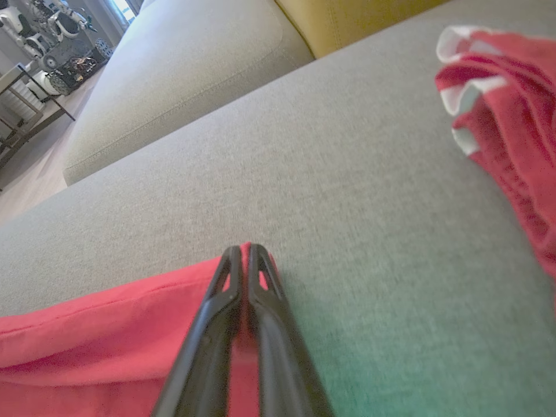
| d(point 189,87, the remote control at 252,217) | not visible |
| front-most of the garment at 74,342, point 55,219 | the garment at 74,342 |
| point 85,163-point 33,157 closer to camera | point 85,163 |
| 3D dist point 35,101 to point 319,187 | 376 centimetres |
